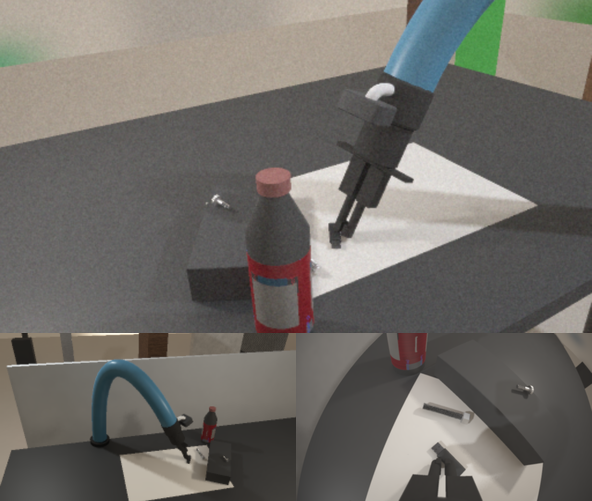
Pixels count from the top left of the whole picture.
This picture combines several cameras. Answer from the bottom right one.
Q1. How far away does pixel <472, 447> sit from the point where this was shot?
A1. 7.0 inches

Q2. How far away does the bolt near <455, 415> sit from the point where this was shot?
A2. 7.1 inches

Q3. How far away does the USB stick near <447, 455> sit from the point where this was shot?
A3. 6.4 inches

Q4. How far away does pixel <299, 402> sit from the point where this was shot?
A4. 9.7 inches

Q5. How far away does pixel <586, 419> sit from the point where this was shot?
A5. 11.2 inches

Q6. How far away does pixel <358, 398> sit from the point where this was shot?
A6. 6.9 inches

